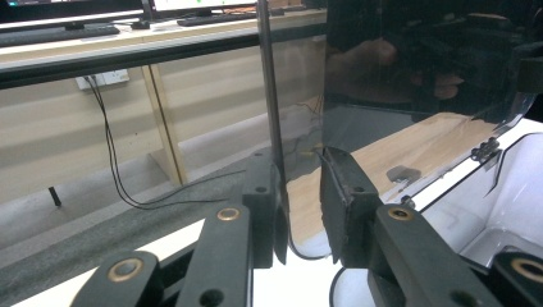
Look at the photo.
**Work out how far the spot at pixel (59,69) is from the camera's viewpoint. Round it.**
around 68 cm

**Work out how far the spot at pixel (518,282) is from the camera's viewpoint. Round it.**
around 5 cm

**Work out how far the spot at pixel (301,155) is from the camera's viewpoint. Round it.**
around 10 cm

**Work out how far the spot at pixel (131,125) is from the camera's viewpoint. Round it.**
around 117 cm

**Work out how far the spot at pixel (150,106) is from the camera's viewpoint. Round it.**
around 120 cm

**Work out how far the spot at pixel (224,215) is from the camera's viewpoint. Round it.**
around 7 cm

